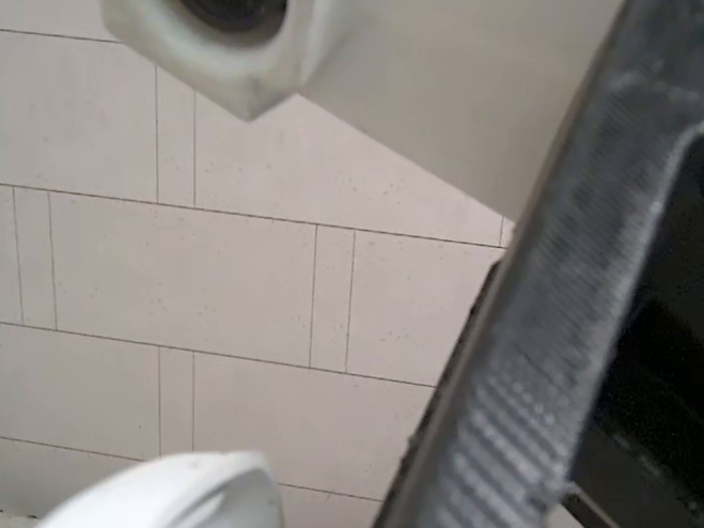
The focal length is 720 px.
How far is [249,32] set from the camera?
4.39 inches

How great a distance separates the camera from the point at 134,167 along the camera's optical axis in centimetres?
74.3

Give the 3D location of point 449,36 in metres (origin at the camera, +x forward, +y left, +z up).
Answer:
(0.107, -0.014, 0.029)

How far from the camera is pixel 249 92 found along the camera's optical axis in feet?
0.376

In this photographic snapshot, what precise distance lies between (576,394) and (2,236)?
0.818 metres

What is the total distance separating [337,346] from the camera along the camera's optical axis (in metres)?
0.715

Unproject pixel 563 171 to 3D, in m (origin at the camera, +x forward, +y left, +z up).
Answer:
(0.063, -0.019, 0.007)

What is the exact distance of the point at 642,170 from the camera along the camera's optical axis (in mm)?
62

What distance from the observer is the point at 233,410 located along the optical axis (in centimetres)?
75.3

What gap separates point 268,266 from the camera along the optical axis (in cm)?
72.3

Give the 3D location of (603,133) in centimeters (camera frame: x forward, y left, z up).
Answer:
(6.4, -2.2, 1.0)

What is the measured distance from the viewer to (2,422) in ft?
2.686

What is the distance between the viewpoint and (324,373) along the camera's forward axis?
2.368 ft

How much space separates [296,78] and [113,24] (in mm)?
29

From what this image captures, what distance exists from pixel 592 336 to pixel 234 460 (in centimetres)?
4.0

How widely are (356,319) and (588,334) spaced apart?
65.2cm
